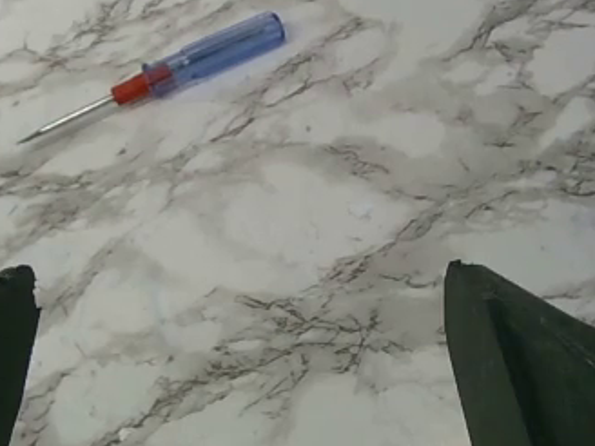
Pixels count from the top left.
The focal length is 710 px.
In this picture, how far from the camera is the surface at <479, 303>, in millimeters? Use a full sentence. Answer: Measured from the camera, the surface at <479, 303> is 129 millimeters away.
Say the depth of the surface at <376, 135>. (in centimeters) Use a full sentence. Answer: Along the camera's viewing axis, the surface at <376, 135> is 42.3 centimeters out.
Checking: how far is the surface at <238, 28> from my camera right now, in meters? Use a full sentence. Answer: Looking through the camera, the surface at <238, 28> is about 0.461 meters away.
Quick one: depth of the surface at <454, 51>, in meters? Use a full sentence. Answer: Along the camera's viewing axis, the surface at <454, 51> is 0.435 meters out.
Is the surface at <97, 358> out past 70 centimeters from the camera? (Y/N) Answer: N
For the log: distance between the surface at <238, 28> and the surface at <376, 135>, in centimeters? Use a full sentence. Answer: As the crow flies, the surface at <238, 28> to the surface at <376, 135> is 12.0 centimeters.
